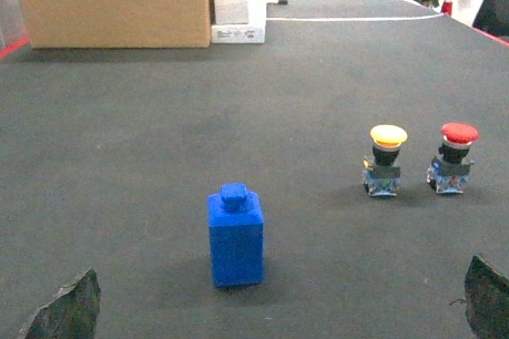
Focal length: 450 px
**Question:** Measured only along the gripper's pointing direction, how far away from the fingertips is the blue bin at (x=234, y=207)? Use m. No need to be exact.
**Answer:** Still 0.24m.

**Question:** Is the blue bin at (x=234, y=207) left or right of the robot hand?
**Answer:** Going by the photo, left.

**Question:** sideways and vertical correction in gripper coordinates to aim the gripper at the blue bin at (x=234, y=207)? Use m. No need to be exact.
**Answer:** It's 0.01m left and 0.14m down in the gripper's frame.

